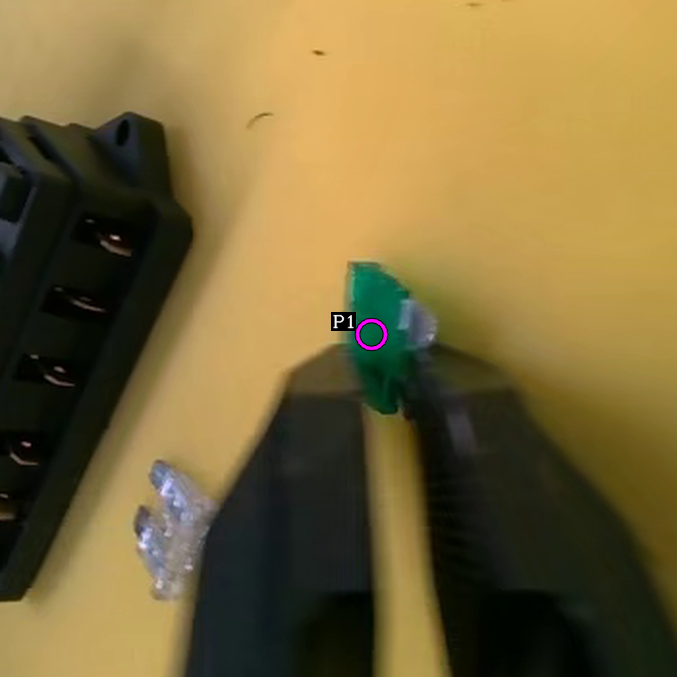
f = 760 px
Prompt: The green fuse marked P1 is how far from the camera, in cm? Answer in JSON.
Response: {"value_cm": 9.7}

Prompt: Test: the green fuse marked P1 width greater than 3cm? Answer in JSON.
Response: {"value": false}

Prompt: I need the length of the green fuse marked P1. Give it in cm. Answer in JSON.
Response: {"value_cm": 1.8}

